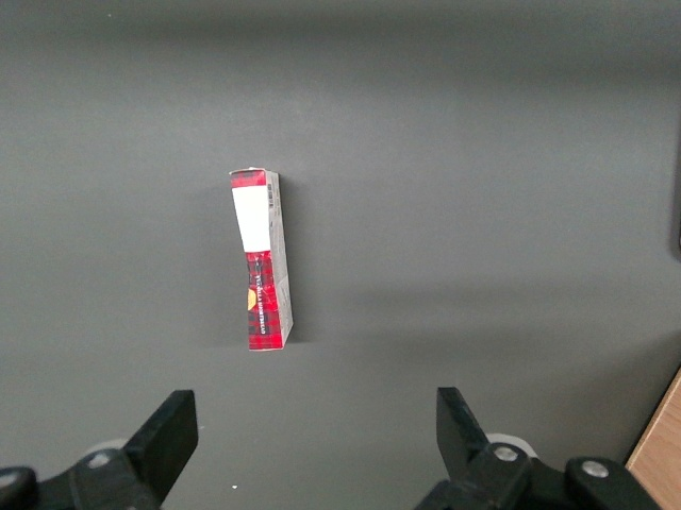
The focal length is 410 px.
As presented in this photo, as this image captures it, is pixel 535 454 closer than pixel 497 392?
No

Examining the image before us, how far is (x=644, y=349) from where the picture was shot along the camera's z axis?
0.558 metres

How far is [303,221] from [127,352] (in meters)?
0.301

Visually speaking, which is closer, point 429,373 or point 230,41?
point 230,41

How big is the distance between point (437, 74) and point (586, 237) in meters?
0.281

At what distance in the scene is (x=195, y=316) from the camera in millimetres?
548

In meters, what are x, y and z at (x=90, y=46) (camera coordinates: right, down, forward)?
(-0.299, -0.254, 0.486)

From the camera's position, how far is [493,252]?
1.746 feet

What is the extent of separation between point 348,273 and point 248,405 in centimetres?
23.4

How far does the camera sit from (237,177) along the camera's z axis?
46.8 cm

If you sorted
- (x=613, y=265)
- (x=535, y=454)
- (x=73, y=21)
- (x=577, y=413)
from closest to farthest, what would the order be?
(x=73, y=21), (x=613, y=265), (x=577, y=413), (x=535, y=454)

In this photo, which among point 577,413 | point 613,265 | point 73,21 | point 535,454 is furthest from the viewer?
point 535,454

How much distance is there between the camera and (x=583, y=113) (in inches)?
19.69

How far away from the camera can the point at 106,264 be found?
0.533 m

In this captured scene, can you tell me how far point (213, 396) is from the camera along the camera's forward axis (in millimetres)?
574

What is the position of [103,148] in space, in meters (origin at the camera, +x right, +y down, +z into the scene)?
(-0.296, -0.139, 0.507)

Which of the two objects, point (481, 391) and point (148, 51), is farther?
point (481, 391)

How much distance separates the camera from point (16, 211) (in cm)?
52.1

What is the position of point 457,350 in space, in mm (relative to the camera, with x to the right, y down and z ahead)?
(154, 122, 560)

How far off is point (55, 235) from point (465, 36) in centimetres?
56.4

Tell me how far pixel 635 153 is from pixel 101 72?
0.660 metres

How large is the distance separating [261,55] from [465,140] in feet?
0.874

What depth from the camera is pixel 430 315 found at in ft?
1.803
